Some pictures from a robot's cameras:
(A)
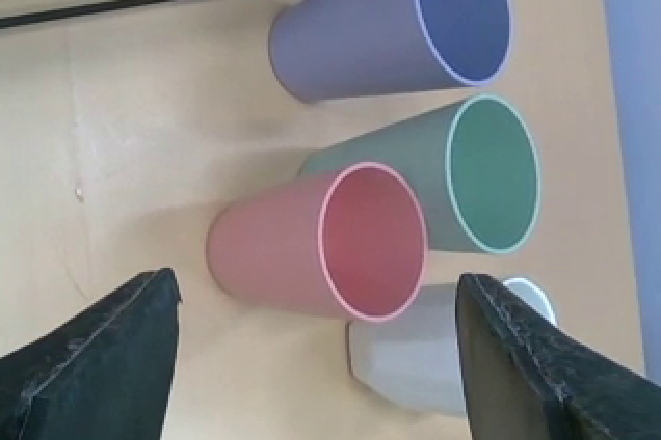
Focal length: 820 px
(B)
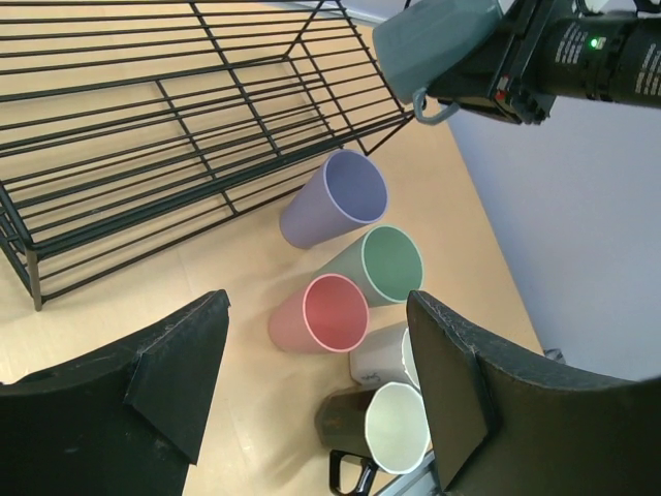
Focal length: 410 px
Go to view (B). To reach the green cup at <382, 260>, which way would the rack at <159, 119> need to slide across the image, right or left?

right

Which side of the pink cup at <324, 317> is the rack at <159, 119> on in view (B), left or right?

left

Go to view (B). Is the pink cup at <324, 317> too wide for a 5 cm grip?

yes

